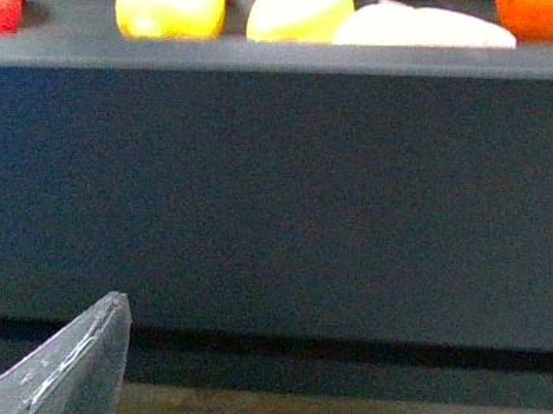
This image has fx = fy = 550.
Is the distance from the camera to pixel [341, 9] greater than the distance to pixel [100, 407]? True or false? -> true
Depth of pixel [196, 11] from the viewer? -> ~372 millimeters
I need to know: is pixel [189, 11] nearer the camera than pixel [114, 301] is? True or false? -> false
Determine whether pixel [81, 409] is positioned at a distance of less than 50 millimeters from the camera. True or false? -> false
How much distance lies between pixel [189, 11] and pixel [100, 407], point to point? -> ~324 millimeters
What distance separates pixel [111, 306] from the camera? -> ~94 millimeters
